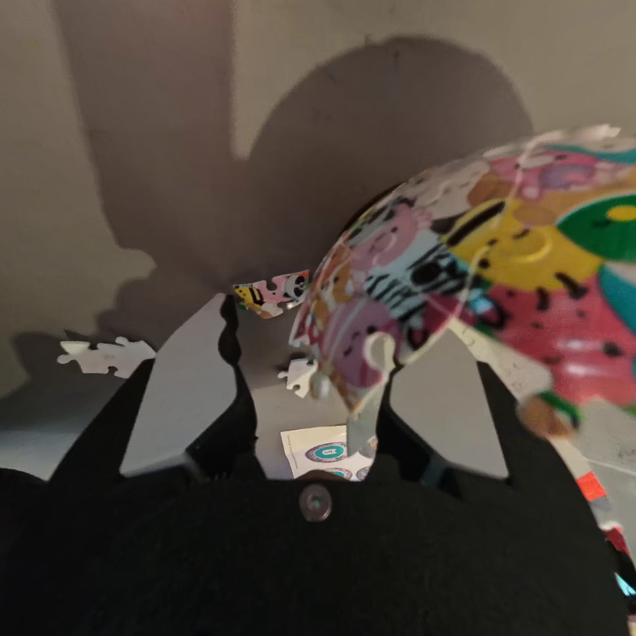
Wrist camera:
<question>If you stretched a string from the spot at pixel x=142, y=307 straight to the sticker sheet seen at x=316, y=450, how long would it be (meters)? Tell me briefly.</question>
<answer>roughly 0.196 m</answer>
<question>Please tell me the depth of the sticker sheet seen at x=316, y=450 as seen from the camera. Give it in meters. Tell me briefly.</question>
<answer>Looks like 0.254 m.</answer>
<question>Estimate the true distance between the spot at pixel x=383, y=53 and the spot at pixel x=125, y=76. Give it in meters. Tell me briefly.</question>
<answer>Estimated: 0.086 m.</answer>
<question>Please tell me the depth of the spot at pixel x=317, y=402 as seen from the camera. Give it in meters. Tell me briefly.</question>
<answer>0.207 m.</answer>
<question>What's the camera depth reading for the spot at pixel x=238, y=488 (meters)? Tell me briefly.</question>
<answer>Approximately 0.051 m.</answer>
